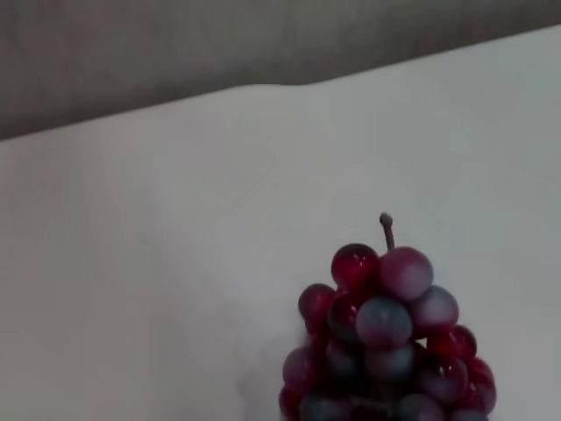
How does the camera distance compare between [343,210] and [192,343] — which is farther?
[343,210]

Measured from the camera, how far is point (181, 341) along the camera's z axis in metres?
0.25

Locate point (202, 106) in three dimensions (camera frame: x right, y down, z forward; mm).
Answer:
(-54, -80, 400)

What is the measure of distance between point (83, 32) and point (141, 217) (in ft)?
0.53

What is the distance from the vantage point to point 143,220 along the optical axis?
0.31 metres

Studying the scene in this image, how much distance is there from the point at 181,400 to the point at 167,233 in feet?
0.34

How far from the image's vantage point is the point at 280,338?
248 millimetres

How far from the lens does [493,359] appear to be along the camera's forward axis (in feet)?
0.76

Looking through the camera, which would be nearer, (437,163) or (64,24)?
(437,163)

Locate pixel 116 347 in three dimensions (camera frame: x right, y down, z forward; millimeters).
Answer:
(-74, 63, 252)

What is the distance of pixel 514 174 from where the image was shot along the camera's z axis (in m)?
0.32

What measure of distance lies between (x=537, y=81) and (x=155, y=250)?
11.68 inches

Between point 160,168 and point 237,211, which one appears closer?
point 237,211

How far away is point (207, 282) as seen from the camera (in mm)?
275

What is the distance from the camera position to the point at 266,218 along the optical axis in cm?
30.7

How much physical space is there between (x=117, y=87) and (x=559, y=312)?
13.44 inches

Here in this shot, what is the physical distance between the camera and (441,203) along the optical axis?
30.4cm

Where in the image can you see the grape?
(386, 337)
